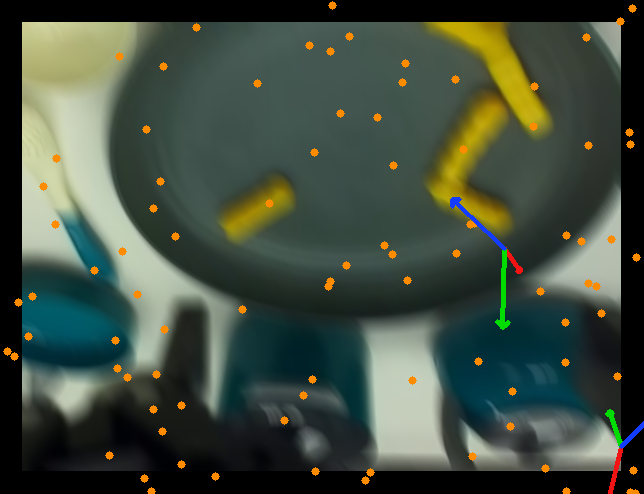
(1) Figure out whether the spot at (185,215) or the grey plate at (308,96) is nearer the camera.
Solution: the grey plate at (308,96)
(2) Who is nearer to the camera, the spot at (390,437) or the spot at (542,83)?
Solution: the spot at (542,83)
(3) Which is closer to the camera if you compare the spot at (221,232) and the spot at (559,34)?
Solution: the spot at (559,34)
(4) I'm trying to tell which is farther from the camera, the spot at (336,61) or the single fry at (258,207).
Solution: the single fry at (258,207)
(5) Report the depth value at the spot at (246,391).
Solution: roughly 16.8 inches
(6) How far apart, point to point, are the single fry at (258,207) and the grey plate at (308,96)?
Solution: roughly 3.1 inches
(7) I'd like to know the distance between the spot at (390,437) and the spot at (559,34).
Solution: roughly 18.1 inches
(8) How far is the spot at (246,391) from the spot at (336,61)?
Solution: roughly 8.4 inches
